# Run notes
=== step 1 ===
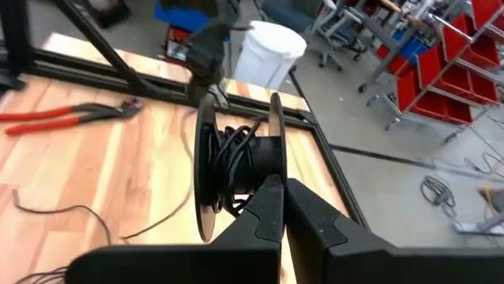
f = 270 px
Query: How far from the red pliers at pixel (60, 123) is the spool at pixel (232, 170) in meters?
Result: 0.52
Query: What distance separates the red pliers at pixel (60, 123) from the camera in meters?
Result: 0.50
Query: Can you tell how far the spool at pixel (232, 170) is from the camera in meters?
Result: 0.12
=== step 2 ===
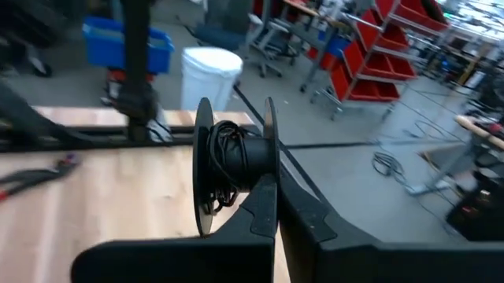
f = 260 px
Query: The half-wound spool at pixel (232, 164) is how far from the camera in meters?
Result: 0.12
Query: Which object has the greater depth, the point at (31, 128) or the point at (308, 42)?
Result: point at (308, 42)
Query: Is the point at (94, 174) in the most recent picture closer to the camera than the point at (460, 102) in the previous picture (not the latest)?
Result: yes
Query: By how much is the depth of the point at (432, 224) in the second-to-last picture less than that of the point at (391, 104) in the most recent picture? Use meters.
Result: 1.42
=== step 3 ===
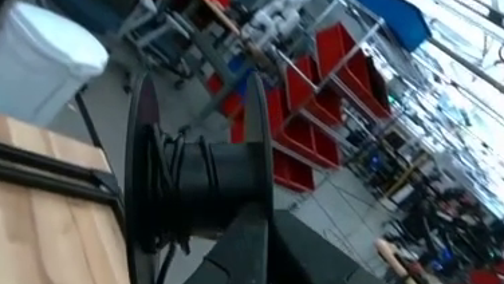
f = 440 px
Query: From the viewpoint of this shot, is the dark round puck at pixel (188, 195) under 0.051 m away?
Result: no
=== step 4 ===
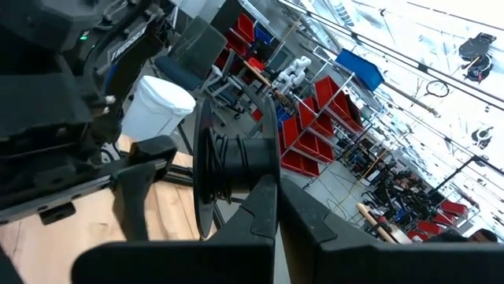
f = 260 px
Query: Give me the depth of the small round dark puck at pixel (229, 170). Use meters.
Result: 0.12
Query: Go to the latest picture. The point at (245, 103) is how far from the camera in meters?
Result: 4.15
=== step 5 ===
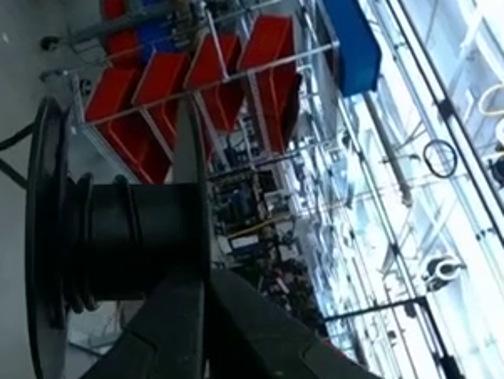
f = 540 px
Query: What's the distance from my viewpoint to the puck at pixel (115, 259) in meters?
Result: 0.12
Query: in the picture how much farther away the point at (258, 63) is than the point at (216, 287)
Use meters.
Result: 3.05
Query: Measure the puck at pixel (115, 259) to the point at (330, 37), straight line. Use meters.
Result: 3.24
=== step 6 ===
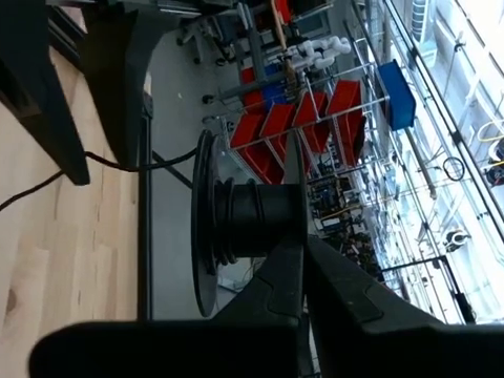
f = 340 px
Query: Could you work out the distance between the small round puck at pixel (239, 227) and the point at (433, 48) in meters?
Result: 5.35
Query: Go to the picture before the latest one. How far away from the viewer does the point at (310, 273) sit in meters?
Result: 4.81
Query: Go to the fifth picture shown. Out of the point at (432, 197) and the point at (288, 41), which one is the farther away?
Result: point at (432, 197)
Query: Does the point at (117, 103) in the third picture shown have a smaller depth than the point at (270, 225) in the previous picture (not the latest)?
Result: yes
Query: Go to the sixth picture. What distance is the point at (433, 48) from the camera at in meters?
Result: 4.45
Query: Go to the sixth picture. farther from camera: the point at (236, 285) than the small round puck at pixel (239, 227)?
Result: yes
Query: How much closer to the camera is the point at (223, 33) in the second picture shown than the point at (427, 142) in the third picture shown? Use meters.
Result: 2.21
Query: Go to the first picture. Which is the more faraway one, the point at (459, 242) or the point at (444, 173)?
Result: point at (444, 173)
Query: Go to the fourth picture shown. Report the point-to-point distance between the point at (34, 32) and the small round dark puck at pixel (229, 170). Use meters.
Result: 0.16
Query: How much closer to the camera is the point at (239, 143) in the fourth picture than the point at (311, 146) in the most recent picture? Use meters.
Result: 3.32
